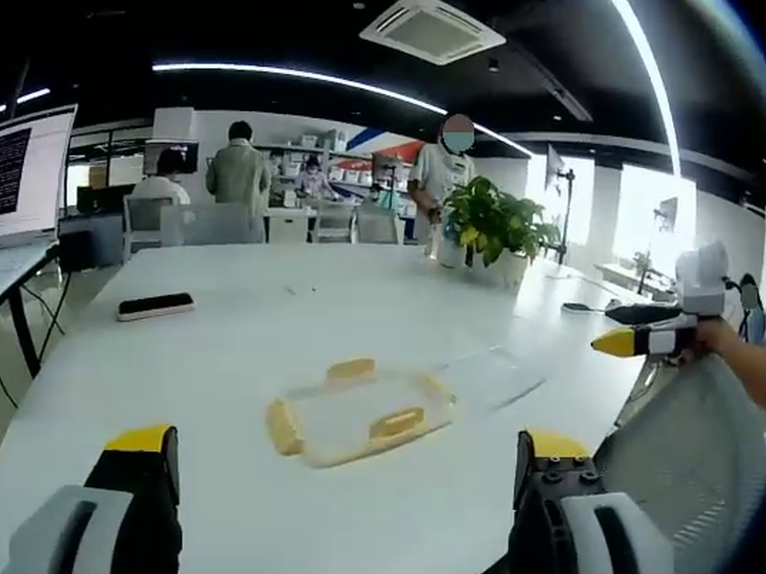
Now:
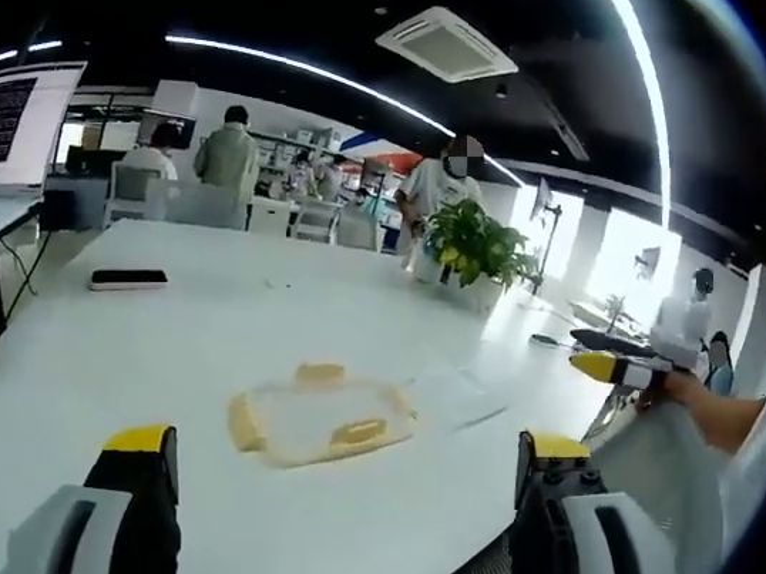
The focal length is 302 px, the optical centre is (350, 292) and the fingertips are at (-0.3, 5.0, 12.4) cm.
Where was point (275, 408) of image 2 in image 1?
[312, 409]
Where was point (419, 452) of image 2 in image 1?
[458, 437]
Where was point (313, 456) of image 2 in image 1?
[353, 452]
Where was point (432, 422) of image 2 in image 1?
[469, 405]
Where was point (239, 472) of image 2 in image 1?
[279, 474]
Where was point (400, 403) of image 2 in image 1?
[436, 390]
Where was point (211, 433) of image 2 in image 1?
[251, 440]
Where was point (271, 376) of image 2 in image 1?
[302, 379]
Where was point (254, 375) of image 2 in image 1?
[285, 379]
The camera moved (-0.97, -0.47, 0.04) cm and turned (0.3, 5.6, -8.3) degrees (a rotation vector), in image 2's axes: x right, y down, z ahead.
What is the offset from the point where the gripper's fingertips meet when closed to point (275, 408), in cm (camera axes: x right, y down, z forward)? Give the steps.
Same point in image 1: (312, 409)
Lens distortion: too large to triangulate
Estimated depth ≈ 28.6 cm
Right of the camera ≈ -7.6 cm
Down from the camera ≈ 11.8 cm
From the fingertips = (right, down, depth) - fingertips = (-7.6, 11.8, 28.6) - (-0.3, 5.0, 12.4) = (-7.3, 6.8, 16.2) cm
Between the fingers? no
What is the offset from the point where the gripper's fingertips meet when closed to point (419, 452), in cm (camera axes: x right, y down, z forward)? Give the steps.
Same point in image 1: (458, 437)
Lens distortion: too large to triangulate
Estimated depth ≈ 27.3 cm
Right of the camera ≈ 7.1 cm
Down from the camera ≈ 16.3 cm
From the fingertips = (right, down, depth) - fingertips = (7.1, 16.3, 27.3) - (-0.3, 5.0, 12.4) = (7.4, 11.3, 14.9) cm
Between the fingers? no
